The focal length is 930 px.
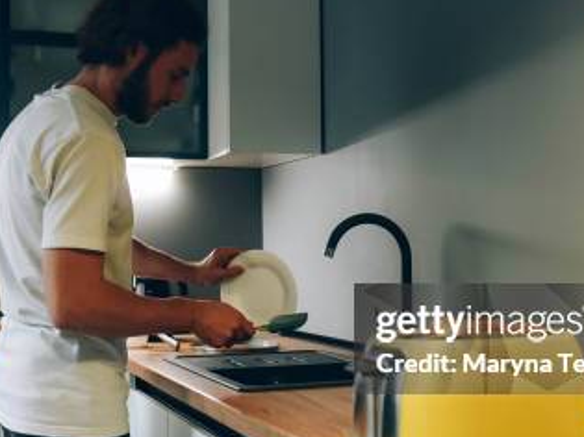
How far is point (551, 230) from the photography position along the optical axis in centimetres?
173

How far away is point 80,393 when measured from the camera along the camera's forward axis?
1454mm

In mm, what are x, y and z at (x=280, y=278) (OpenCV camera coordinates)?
(-28, 147, 2279)

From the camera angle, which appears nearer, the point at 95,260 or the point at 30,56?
the point at 95,260

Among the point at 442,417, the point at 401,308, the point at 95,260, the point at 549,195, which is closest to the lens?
the point at 442,417

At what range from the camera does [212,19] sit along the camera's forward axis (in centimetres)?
282

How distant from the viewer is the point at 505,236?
1.87m

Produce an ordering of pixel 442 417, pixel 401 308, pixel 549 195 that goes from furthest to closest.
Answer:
pixel 401 308 → pixel 549 195 → pixel 442 417

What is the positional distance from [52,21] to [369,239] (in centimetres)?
112

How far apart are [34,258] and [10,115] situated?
4.11 feet

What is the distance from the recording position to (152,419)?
213 cm

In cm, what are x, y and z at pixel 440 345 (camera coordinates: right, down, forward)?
(13, 12, 85)

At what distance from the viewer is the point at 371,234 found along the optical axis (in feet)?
7.92

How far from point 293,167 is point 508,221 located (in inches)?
45.5

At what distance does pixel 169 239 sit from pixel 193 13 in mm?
1520

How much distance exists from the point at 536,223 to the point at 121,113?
799mm

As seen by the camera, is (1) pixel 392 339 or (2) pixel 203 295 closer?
(1) pixel 392 339

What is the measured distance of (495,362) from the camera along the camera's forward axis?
86 cm

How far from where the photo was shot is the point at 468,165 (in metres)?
2.01

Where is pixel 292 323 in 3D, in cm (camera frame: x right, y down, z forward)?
(0, 20, 180)

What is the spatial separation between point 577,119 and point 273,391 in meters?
0.73

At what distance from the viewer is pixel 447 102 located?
2.09 meters

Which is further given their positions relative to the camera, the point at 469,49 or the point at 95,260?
the point at 469,49
